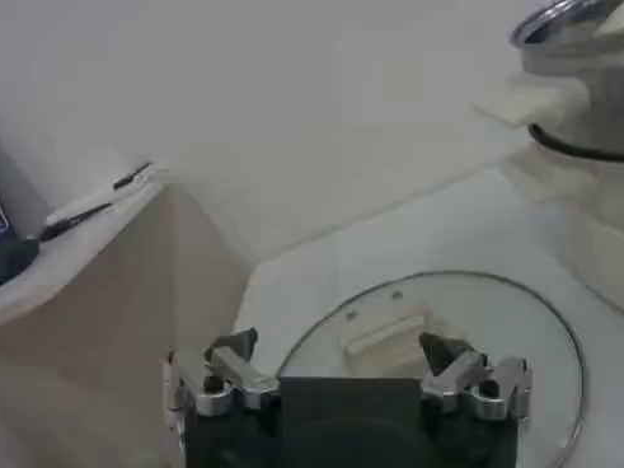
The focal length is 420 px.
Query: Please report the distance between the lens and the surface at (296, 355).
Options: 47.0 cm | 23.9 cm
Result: 47.0 cm
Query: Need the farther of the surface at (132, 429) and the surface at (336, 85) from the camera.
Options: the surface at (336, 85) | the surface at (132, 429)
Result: the surface at (132, 429)
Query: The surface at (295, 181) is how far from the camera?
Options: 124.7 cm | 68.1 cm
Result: 68.1 cm
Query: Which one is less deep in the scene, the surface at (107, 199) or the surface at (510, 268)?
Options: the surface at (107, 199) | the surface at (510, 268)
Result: the surface at (510, 268)
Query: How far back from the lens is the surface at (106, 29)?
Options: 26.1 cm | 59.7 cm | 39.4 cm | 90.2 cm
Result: 59.7 cm
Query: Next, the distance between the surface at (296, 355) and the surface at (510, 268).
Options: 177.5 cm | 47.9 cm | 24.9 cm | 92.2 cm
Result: 24.9 cm
